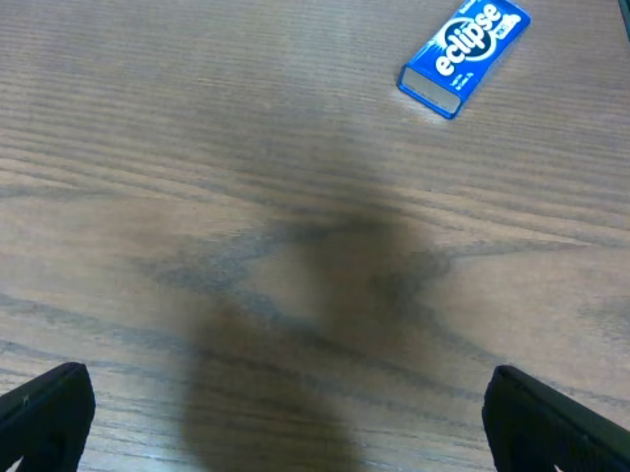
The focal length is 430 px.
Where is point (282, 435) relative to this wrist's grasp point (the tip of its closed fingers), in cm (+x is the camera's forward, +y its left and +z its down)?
(8.6, 0.6, 5.2)

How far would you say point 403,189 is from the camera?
9.01 inches

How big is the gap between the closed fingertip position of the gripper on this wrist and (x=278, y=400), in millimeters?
100

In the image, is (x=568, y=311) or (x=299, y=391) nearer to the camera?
(x=299, y=391)

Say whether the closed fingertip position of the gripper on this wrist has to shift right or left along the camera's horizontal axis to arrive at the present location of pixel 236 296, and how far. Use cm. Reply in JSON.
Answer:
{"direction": "left", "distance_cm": 3.0}

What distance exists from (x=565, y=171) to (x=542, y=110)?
1.57 inches

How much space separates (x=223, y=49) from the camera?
25.8 cm

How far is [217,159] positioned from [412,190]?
0.348ft

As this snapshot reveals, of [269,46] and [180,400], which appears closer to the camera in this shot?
[180,400]

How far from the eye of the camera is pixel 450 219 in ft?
0.735

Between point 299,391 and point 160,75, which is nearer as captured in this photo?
point 299,391

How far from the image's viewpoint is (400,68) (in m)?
0.259

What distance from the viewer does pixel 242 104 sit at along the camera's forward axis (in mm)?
243

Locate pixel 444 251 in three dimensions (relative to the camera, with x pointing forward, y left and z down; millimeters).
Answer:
(217, -64, 8)

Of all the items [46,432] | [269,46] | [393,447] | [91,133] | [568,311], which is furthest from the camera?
[269,46]

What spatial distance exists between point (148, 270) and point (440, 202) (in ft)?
0.499

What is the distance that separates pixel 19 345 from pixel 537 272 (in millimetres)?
250

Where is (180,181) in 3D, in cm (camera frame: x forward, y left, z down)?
(22.2, 7.2, -2.9)

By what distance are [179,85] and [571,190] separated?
226mm

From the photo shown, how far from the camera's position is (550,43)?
0.273 meters

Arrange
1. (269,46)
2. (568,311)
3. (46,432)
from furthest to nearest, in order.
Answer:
(269,46) → (568,311) → (46,432)

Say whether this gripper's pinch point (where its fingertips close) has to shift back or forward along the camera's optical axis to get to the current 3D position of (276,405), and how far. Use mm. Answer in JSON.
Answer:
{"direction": "forward", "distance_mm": 91}

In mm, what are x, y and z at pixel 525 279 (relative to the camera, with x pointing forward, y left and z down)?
(214, -102, 21)

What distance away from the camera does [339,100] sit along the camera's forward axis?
24.8cm

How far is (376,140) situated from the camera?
0.239 m

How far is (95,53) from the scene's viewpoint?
25.1 centimetres

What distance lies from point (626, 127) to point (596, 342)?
129 mm
